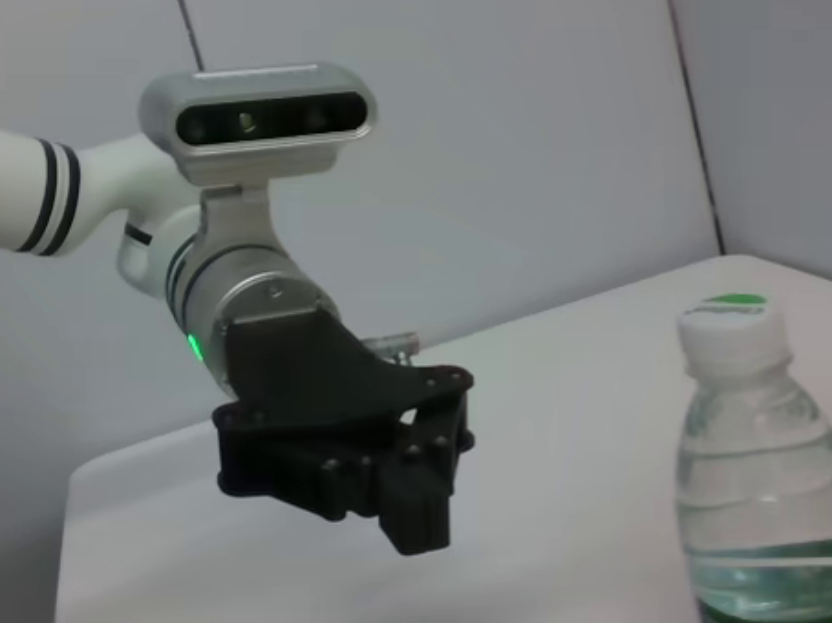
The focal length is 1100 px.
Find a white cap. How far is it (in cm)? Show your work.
Pixel: (734, 337)
Edge pixels: (724, 297), (744, 376)
Span in pixels = √((744 - 724)² + (376 - 297)²) = 81 px
Real span ≈ 2.7 cm
Distance = focal length × real span / span in pixels = 1100 × 2.7 / 81 = 36.7 cm
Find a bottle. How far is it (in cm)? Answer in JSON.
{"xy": [770, 510], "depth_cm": 35.2}
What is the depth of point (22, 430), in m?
0.889
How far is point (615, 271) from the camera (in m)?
0.990
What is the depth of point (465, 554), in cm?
60.7
